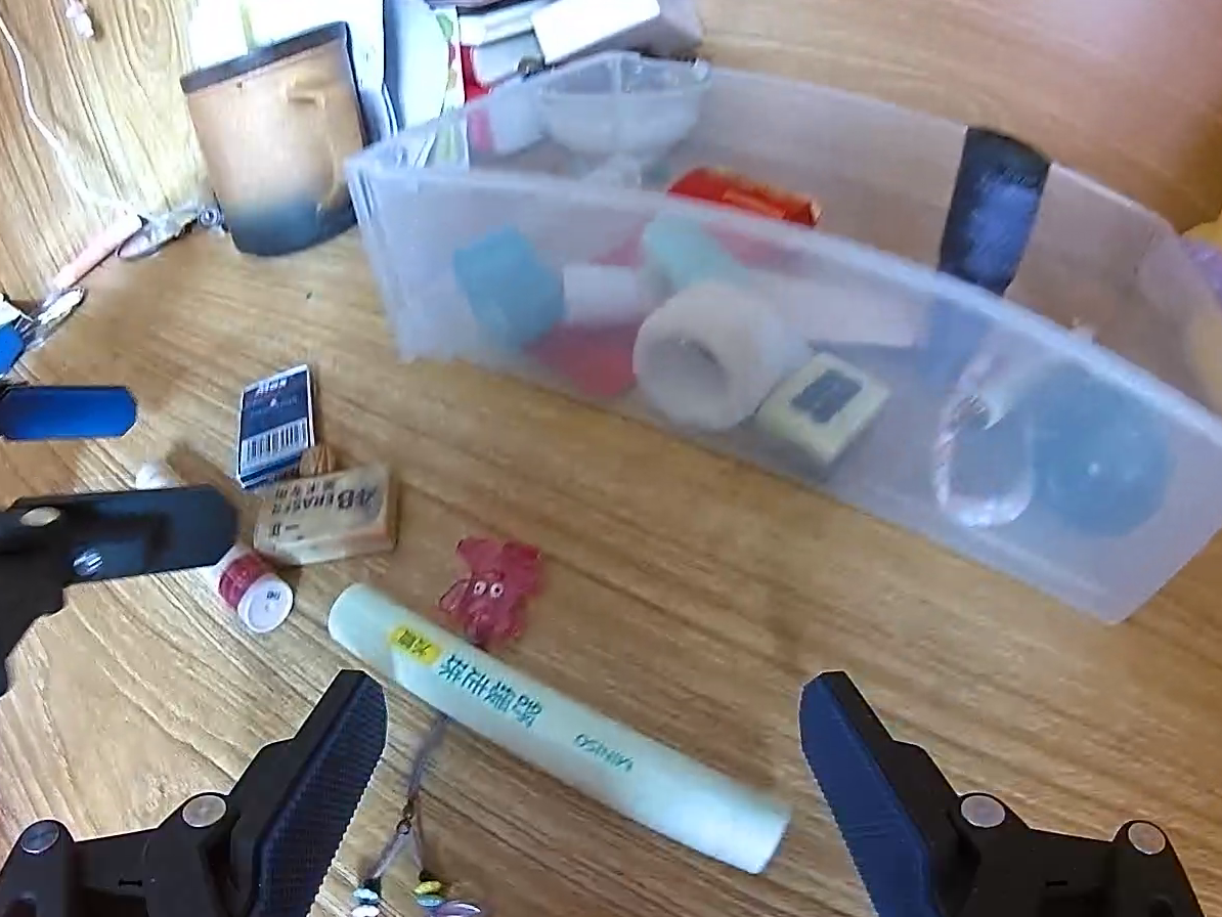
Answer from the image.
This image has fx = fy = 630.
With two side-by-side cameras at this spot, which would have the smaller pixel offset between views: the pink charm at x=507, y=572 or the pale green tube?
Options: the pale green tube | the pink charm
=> the pink charm
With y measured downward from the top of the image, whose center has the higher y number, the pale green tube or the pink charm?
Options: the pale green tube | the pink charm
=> the pale green tube
